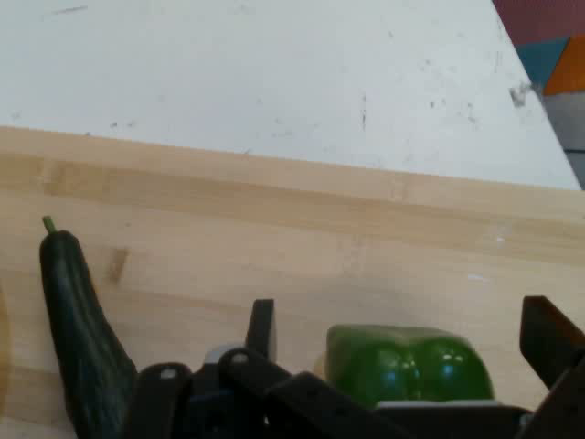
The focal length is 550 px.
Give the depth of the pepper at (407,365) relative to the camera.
Around 17.8 centimeters
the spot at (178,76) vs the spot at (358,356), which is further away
The spot at (178,76)
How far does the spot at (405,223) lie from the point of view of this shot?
Around 29.5 centimeters
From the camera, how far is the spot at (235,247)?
Around 29.6 centimeters
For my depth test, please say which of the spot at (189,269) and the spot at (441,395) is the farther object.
The spot at (189,269)
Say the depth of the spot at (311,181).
Around 31.3 centimeters
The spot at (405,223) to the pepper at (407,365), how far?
Around 12.7 centimeters
